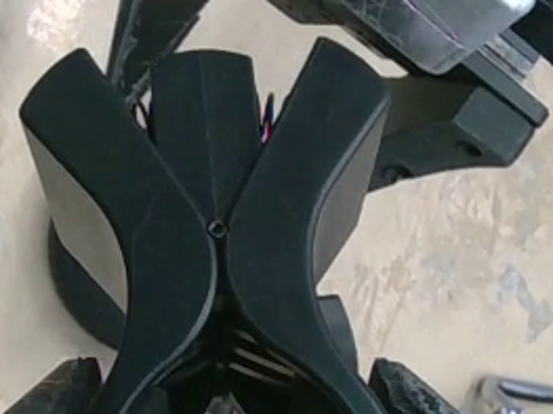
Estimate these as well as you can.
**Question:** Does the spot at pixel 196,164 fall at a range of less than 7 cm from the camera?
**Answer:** No.

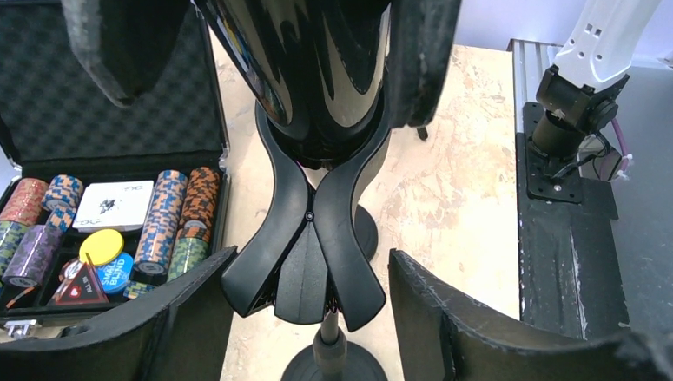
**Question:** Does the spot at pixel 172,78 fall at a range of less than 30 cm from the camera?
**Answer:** No.

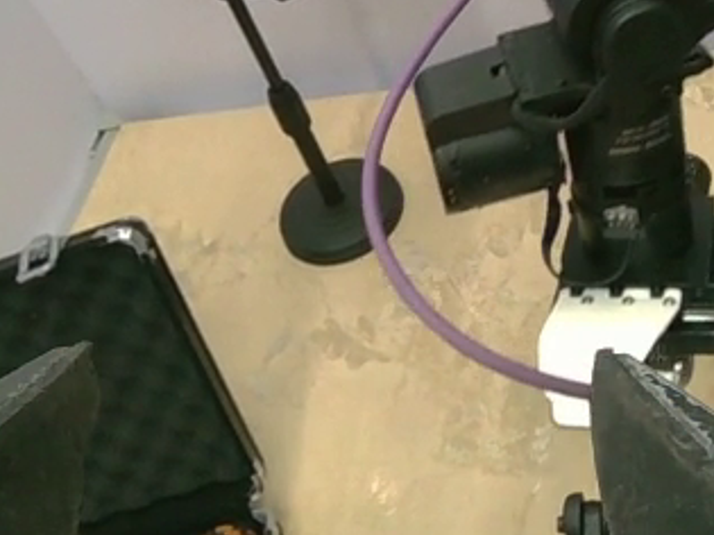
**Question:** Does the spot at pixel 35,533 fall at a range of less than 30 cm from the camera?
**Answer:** Yes.

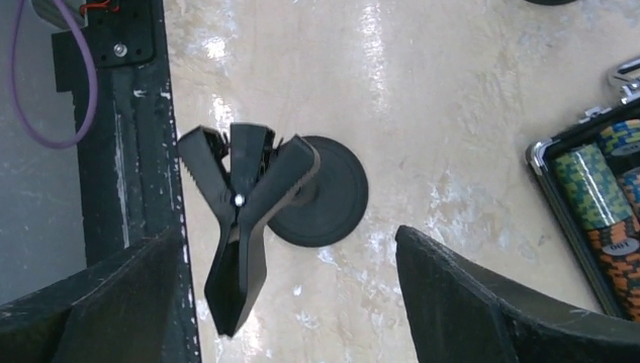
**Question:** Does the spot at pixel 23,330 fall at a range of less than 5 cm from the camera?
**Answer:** No.

